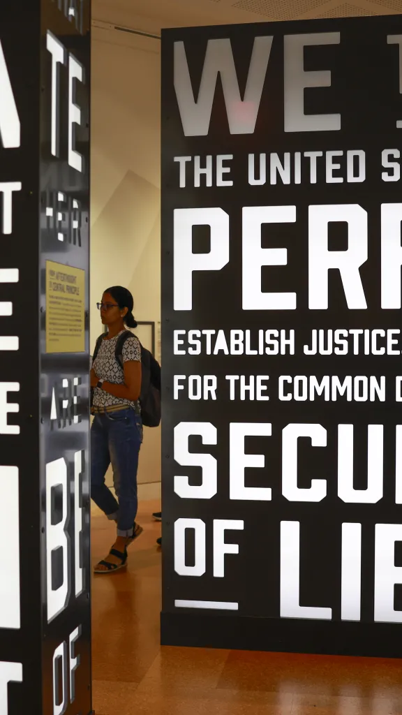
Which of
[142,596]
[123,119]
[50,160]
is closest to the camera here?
[50,160]

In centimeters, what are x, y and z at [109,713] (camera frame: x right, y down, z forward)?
(-34, 130, 285)

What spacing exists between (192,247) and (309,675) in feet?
6.15

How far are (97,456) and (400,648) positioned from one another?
82.0 inches

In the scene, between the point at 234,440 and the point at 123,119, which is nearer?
the point at 234,440

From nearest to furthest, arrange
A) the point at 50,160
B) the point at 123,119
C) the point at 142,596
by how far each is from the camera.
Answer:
the point at 50,160
the point at 142,596
the point at 123,119

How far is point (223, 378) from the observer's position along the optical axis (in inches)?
136

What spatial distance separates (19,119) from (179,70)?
1.59m

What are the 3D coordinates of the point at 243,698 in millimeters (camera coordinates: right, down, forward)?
(162, 1309, 2986)

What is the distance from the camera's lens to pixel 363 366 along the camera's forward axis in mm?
3344

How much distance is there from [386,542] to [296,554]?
1.29 feet

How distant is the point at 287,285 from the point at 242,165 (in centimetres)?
57

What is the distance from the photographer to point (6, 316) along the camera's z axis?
2.06 m

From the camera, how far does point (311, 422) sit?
3.39 m

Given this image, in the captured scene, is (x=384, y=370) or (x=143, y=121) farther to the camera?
(x=143, y=121)

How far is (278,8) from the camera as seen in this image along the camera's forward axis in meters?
6.14

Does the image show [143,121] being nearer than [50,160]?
No

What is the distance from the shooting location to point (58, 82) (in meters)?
2.15

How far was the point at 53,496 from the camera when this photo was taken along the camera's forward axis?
2.15m

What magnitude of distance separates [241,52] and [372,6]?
3288mm

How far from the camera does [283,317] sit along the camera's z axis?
3400 mm

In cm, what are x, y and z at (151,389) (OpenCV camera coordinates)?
(-31, 20, 489)

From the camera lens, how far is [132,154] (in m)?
6.79
